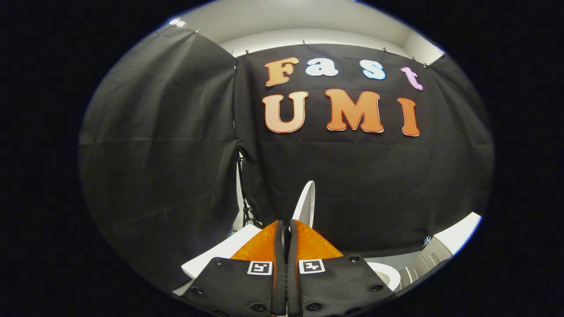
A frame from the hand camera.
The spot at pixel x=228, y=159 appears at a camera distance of 979mm.
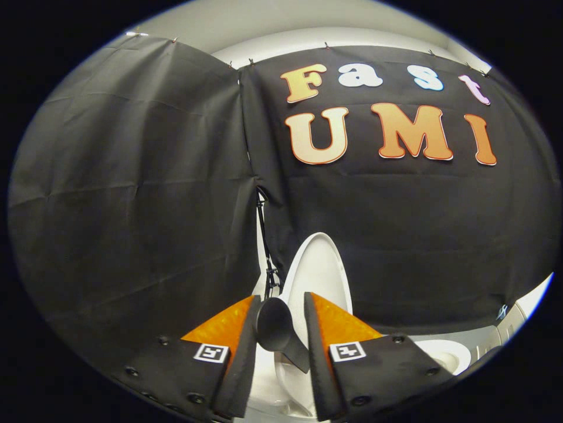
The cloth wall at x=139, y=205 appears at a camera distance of 494mm.
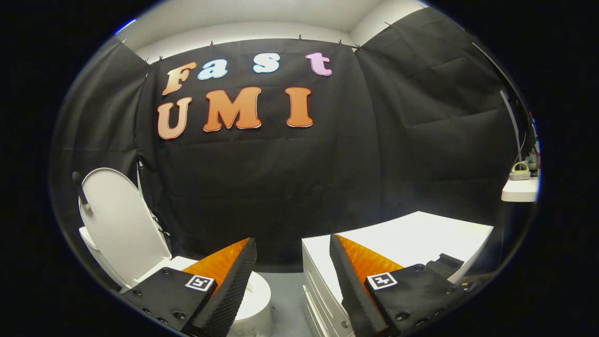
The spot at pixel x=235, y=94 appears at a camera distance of 956mm.
